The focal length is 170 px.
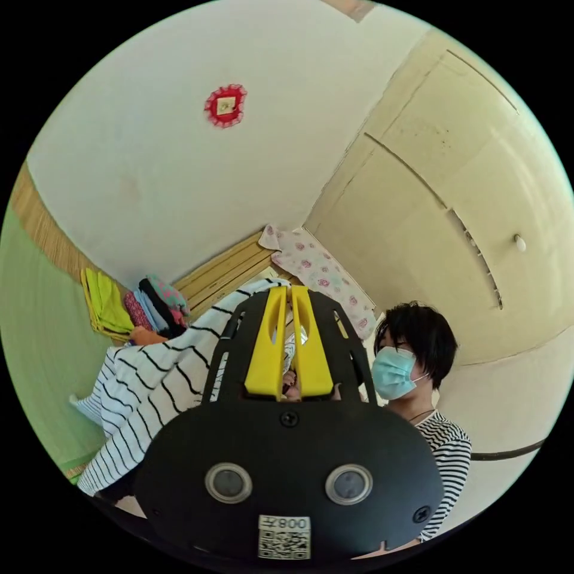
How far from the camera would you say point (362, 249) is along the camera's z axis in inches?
92.97

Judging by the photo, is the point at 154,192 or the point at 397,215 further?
the point at 397,215

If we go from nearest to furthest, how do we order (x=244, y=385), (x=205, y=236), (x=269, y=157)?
(x=244, y=385), (x=269, y=157), (x=205, y=236)

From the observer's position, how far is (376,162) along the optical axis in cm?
144.2

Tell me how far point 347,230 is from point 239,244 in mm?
1565

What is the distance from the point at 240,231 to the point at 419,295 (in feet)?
8.550

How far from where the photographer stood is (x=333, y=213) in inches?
90.90

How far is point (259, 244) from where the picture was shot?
6.358 feet

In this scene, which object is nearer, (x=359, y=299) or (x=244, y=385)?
(x=244, y=385)

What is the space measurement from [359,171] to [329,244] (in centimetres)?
129.1

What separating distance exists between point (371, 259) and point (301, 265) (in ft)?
3.812

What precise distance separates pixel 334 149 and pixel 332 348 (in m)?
2.152

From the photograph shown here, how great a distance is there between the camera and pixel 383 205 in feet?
5.666

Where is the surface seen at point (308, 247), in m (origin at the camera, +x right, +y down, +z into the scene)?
(0.242, -0.593, 2.158)

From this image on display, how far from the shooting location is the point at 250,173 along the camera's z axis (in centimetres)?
111.5

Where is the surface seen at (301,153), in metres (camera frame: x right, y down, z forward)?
(0.110, -1.281, 1.238)

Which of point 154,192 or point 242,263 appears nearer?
point 154,192

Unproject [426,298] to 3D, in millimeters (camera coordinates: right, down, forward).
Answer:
(2035, 82, 2019)

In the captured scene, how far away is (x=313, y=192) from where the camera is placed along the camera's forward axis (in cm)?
206.1

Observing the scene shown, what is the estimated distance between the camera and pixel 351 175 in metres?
1.749

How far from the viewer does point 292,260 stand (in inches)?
77.72

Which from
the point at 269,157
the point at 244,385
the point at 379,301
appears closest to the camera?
the point at 244,385

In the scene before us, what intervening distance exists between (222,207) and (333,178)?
1.591 m
